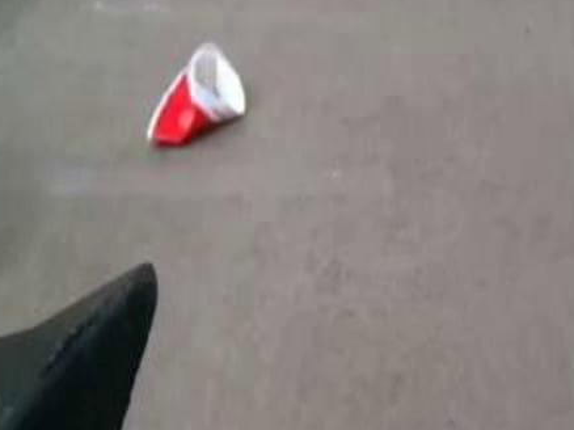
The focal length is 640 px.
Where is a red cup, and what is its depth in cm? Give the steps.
Position in the image: (197, 97)
Edges: (152, 114), (237, 73)
Size in the image = sqrt((237 - 152)**2 + (114 - 73)**2) = 94 px
Physical size ~ 12.9 cm
Depth = focal length * physical size / size in the image = 640 * 12.9 / 94 = 87.8 cm
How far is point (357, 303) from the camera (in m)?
0.660
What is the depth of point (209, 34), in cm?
110.6
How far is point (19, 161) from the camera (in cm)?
86.9
